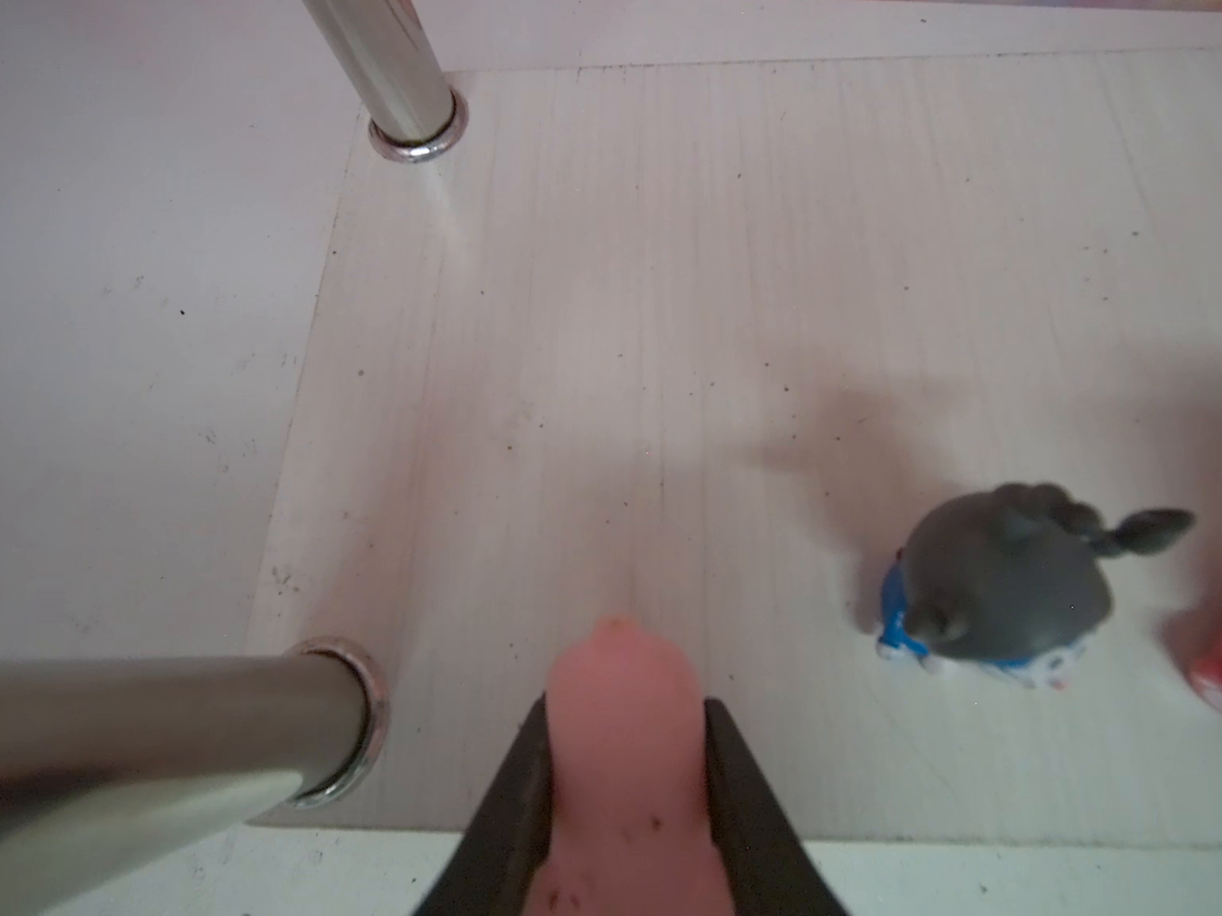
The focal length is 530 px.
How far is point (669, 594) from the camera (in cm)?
12.1
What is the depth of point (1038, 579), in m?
0.08
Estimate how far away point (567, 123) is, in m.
0.17
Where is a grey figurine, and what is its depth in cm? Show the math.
Position in the image: (996, 593)
Edge pixels: (1013, 681), (1051, 484)
Apparent size = √((1051 - 1013)² + (681 - 484)²) = 201 px
Actual size ≈ 3.1 cm
Depth = focal length × actual size / apparent size = 530 × 3.1 / 201 = 8.2 cm
